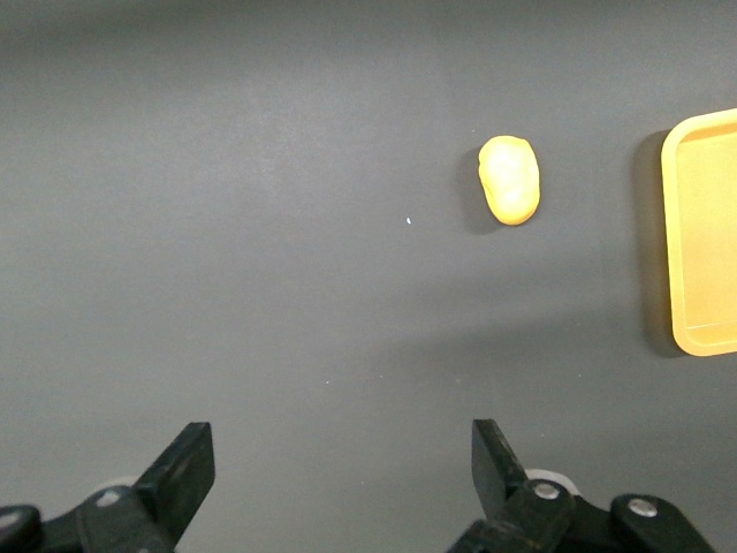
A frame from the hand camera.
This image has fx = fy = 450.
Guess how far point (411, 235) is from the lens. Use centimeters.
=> 51.6 cm
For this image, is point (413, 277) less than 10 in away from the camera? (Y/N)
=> N
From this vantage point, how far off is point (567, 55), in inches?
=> 18.7 in
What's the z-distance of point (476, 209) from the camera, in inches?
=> 20.0 in
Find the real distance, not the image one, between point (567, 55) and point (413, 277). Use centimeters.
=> 29.0 cm
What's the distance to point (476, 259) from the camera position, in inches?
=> 20.4 in
